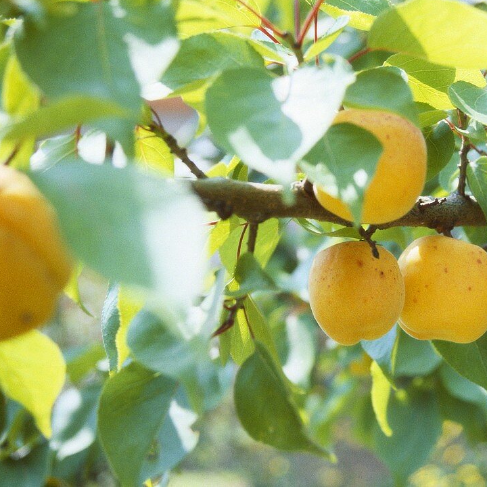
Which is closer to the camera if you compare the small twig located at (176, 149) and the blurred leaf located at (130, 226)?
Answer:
The blurred leaf
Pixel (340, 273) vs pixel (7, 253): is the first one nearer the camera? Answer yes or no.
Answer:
No
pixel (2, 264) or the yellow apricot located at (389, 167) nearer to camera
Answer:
Pixel (2, 264)
